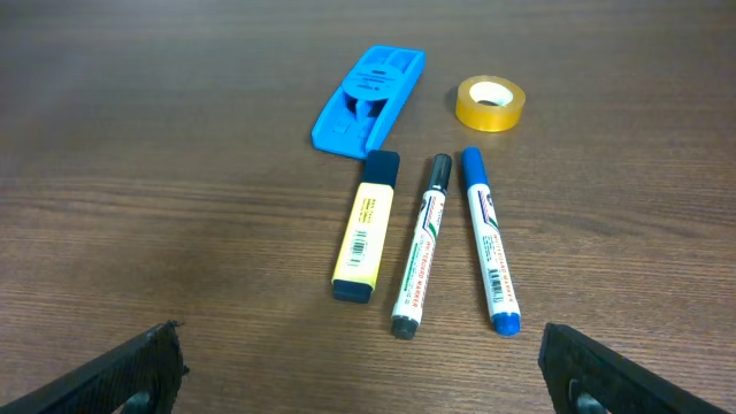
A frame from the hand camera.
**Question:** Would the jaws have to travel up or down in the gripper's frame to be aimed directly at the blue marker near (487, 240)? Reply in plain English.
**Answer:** To aim directly at the blue marker near (487, 240), the end effector must shift, in its own frame, down.

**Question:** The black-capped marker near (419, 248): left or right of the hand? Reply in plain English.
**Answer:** I'd say right.

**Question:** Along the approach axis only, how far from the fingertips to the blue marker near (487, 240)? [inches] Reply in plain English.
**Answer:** 5.1 in in the pointing direction.

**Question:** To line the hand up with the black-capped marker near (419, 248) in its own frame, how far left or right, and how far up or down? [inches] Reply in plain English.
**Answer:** It's 1.3 in right and 1.9 in down in the gripper's frame.

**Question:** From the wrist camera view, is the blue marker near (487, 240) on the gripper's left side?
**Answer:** No

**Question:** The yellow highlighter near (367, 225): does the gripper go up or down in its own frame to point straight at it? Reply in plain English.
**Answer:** For pointing at the yellow highlighter near (367, 225), the required vertical shift in the gripper's own frame is down.

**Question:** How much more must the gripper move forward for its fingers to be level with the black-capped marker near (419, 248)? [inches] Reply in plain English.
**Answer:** 4.9 in forward.

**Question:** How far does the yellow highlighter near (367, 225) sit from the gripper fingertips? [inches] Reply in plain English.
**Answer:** My estimate: 5.6 in.

